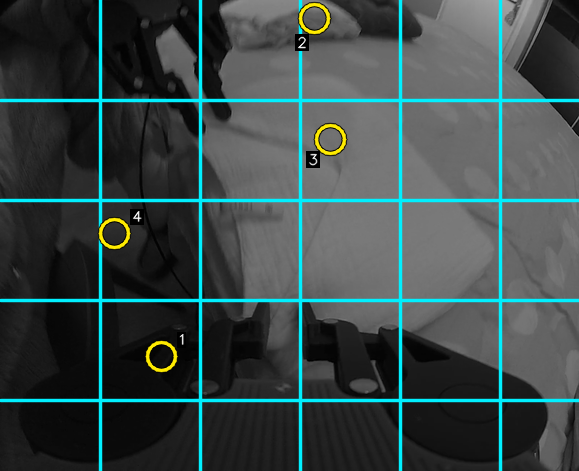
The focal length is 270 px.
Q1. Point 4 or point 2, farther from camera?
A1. point 4

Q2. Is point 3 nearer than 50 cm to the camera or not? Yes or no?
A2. yes

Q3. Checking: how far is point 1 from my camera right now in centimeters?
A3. 6.6

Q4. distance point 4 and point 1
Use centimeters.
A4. 87.1

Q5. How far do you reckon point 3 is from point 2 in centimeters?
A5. 38.6

